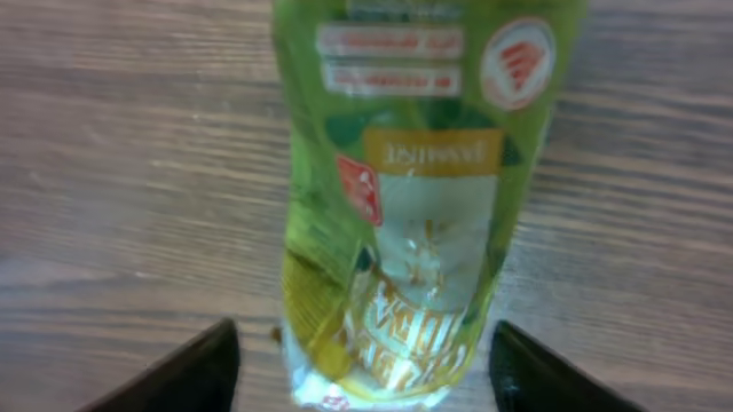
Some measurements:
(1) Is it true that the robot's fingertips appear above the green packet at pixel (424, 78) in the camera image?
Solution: no
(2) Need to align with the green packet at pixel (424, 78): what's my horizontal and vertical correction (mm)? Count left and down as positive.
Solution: (-11, -64)
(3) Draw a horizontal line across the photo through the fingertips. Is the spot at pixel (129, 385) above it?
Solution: no
